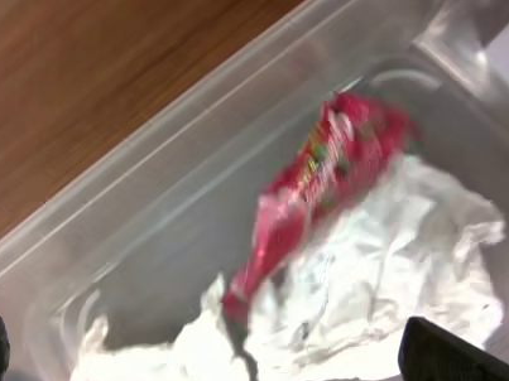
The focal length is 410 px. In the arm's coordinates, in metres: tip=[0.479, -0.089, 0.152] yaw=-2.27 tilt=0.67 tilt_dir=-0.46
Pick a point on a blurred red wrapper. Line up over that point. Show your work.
Blurred red wrapper: at (321, 174)
Going straight down, the gripper lands at: (249, 303)
Gap right in the picture ≈ 0.039 m
Gap up in the picture ≈ 0.063 m
Picture right, in the arm's axes = (cos(yaw), sin(yaw)) = (cos(-2.27), sin(-2.27)) = (-0.644, -0.765)
Picture up, in the arm's axes = (-sin(yaw), cos(yaw)) = (0.765, -0.644)
Move = gap right × picture right + gap up × picture up = 0.039 × (-0.644, -0.765) + 0.063 × (0.765, -0.644) = (0.023, -0.070) m
Goal = tip + move = (0.479, -0.089) + (0.023, -0.070) = (0.502, -0.159) m
Distance to move = √(0.023² + (-0.070)²) = 0.074 m
Lined up already (within 0.02 m)? 0.074 ≥ 0.02, so no
